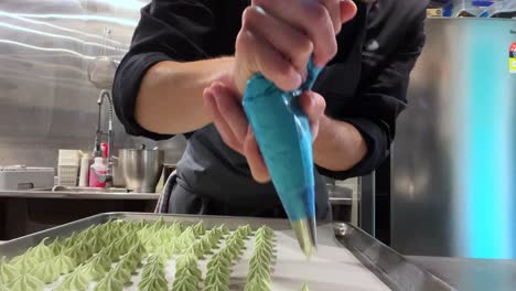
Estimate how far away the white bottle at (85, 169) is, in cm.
257.0
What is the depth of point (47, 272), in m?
0.917
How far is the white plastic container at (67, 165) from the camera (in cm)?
260.4
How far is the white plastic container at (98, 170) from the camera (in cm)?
251.4
